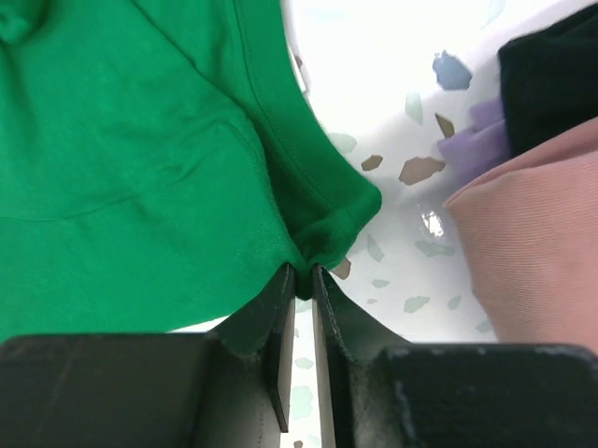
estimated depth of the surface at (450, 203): 11.0 cm
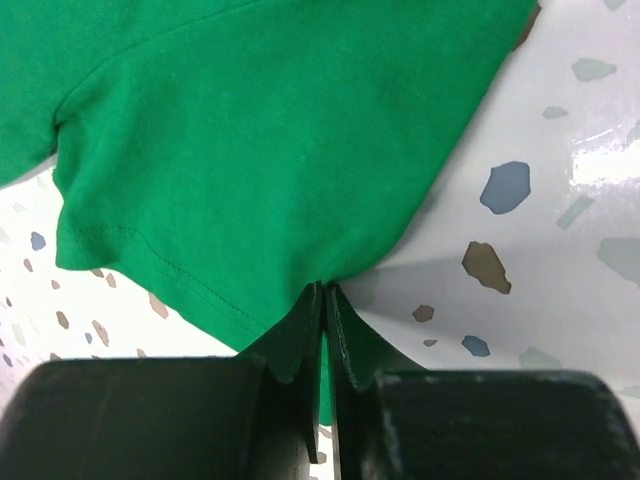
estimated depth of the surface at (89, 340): 25.8 cm
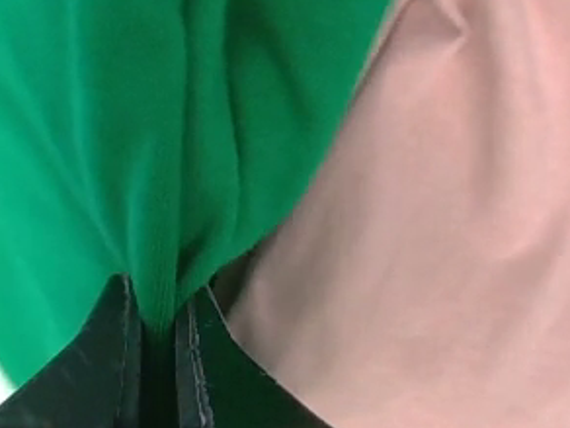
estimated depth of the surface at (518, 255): 28.0 cm
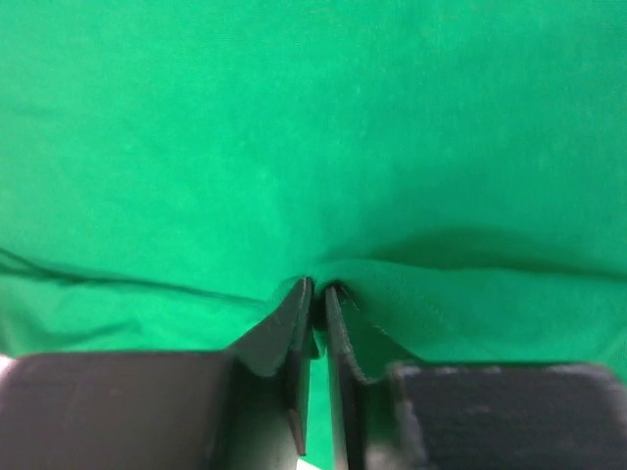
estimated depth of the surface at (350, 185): 18.3 cm
